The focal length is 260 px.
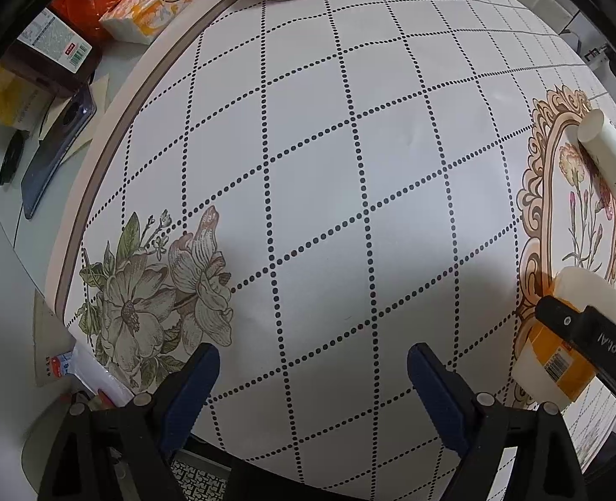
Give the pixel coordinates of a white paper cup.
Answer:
[611,162]

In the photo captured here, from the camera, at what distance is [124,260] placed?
0.16 meters

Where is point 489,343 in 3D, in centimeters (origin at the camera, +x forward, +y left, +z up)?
(14.2, -12.9, -6.3)

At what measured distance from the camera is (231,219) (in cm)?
15.3

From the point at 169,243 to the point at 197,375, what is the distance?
101 mm

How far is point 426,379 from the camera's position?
86mm

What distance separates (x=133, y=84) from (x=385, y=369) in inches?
12.26

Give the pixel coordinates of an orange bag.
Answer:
(85,4)

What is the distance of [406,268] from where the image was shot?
0.482ft

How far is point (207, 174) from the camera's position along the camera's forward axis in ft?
0.51

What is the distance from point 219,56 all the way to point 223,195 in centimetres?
12.4

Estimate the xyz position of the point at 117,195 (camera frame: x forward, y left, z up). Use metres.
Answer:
(0.159, 0.148, 0.046)

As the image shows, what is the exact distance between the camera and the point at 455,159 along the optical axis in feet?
0.48

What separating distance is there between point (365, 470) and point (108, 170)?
315 millimetres

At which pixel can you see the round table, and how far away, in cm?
(331, 174), 15.1 cm

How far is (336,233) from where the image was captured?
15.0cm

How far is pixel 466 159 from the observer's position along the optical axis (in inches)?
5.77
